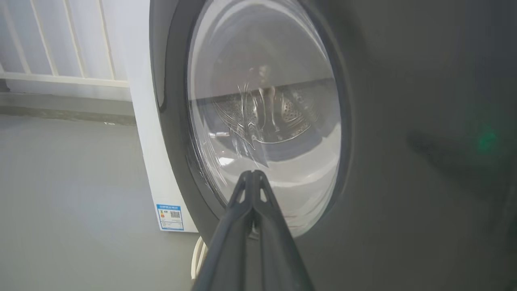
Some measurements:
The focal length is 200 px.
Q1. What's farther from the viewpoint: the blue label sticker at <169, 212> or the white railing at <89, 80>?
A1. That would be the white railing.

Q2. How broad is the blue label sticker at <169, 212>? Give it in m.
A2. 0.066 meters or so.

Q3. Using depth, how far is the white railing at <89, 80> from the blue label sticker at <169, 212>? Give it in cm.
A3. Somewhere around 114.6 centimeters.

